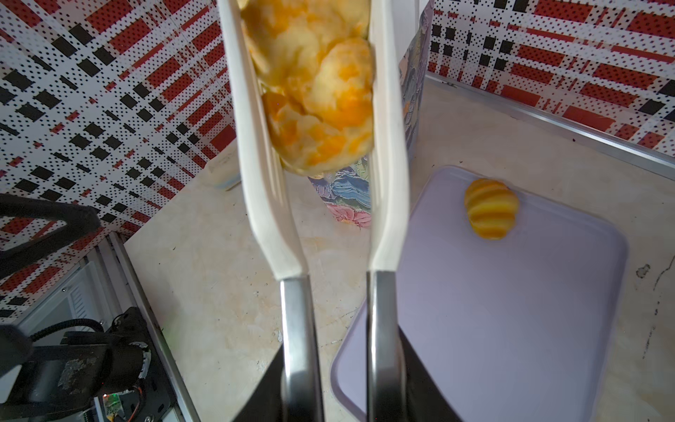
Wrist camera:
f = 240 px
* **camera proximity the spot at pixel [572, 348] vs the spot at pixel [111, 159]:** the spot at pixel [572, 348]
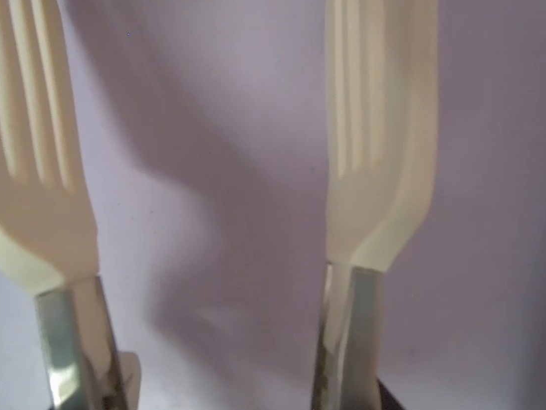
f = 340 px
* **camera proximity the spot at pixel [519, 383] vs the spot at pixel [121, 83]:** the spot at pixel [121, 83]
